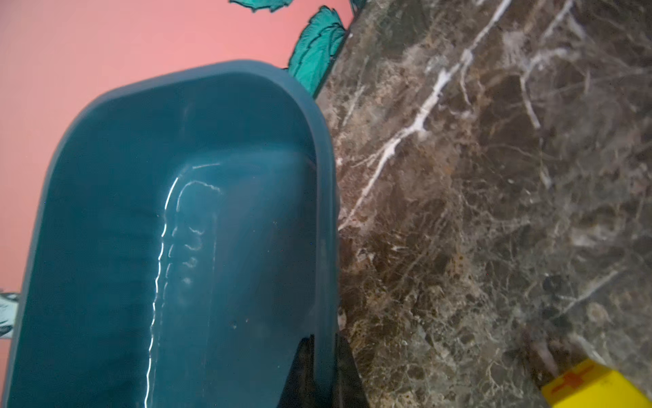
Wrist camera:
how far away is pixel (95, 281) from the camera in this shot
Give it in metres.
=> 0.142
How far from the camera would you say pixel (500, 191) is in metres?
=> 0.156
Of pixel (372, 33) and pixel (479, 161), is the latter farther from the camera? Reply YES or NO.
=> NO
What distance separates pixel (372, 33) from pixel (500, 191) in metres?
=> 0.220
Work out how far pixel (78, 262) is from the camera's viewpoint. Give it in metres.
=> 0.137
Okay, pixel (402, 321) versus pixel (282, 49): which one's closer to the camera?
=> pixel (402, 321)
